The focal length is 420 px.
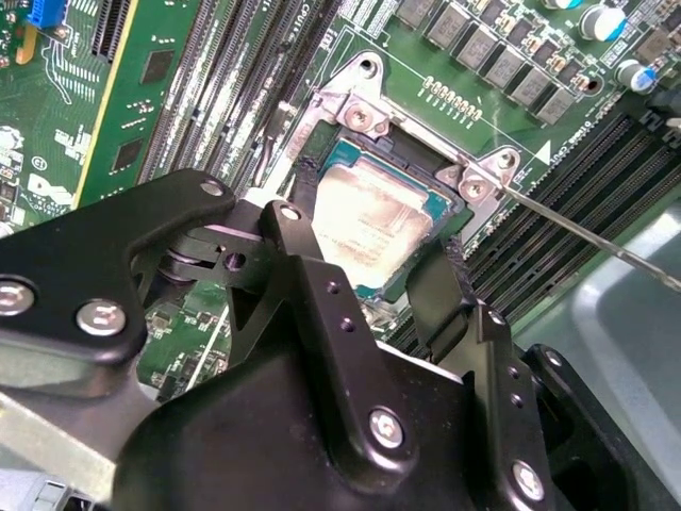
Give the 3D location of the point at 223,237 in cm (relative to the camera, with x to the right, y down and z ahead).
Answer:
(-2.7, -0.4, 10.1)

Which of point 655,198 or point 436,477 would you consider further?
point 655,198

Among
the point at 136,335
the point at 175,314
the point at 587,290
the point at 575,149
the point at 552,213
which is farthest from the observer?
the point at 175,314

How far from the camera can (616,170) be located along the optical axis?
14.0 centimetres

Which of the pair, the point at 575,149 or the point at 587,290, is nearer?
the point at 575,149

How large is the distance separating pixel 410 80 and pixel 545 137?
0.05 meters

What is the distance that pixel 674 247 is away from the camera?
5.89 inches

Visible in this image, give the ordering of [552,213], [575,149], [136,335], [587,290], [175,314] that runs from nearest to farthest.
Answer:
[136,335] < [552,213] < [575,149] < [587,290] < [175,314]

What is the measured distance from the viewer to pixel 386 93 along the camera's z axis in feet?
0.43

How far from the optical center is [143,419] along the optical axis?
0.197ft

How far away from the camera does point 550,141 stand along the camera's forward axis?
0.14 m

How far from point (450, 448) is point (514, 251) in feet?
0.35

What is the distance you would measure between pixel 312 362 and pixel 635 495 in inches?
2.79

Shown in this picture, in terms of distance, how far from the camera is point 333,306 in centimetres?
8.0

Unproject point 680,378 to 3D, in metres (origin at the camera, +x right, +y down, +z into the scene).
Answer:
(0.105, 0.038, 0.128)

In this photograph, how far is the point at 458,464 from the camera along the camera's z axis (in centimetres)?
7.3

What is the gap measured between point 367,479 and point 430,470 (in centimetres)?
1.6

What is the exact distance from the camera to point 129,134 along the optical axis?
122 millimetres

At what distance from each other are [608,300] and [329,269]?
0.13 metres

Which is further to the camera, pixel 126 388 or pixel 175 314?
pixel 175 314

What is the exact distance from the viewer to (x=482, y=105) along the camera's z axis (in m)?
0.13

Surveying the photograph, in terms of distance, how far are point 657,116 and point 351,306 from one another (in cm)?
10.8

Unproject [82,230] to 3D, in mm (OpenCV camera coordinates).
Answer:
(-44, -4, 73)
